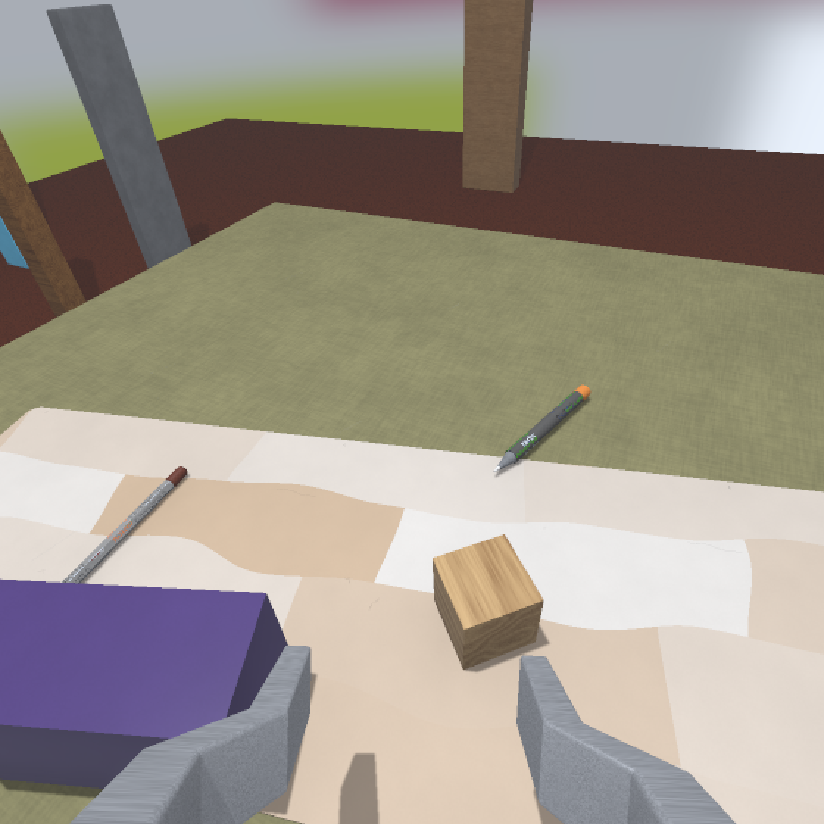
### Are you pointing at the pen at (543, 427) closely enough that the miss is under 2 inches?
No

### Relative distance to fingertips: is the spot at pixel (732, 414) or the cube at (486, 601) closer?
The cube at (486, 601)

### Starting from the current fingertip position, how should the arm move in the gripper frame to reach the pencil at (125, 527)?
Left: 6.5 inches, then up: 0.3 inches, then forward: 5.4 inches

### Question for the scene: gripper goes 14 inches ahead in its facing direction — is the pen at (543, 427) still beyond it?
No

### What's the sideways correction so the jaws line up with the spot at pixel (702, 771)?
Right: 4.4 inches

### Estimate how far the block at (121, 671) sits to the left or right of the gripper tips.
Left: 3.9 inches

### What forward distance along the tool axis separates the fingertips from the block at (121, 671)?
0.5 inches

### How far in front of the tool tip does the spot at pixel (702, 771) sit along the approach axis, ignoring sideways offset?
1.4 inches

